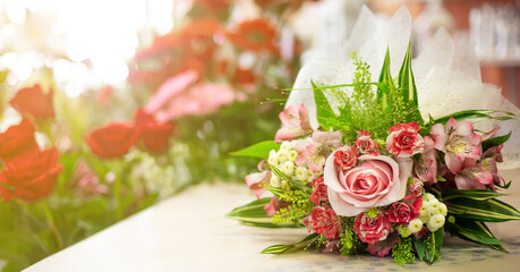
### Camera-to-pink alstroemeria @ (457, 144) range? Answer in cm.
~79.7 cm.

### What distance is the green leaf @ (475, 116) from the camera at? Answer in cm.
~82.8 cm.

### Could you estimate how far the pink rose @ (366, 184) is from the camera? Answer in cm.
~78.5 cm.

### Find the distance between the pink carnation @ (372, 228) and the camera. Answer in cm.
~79.1 cm.

### is pixel (393, 110) behind pixel (112, 207) depth-wise
No.

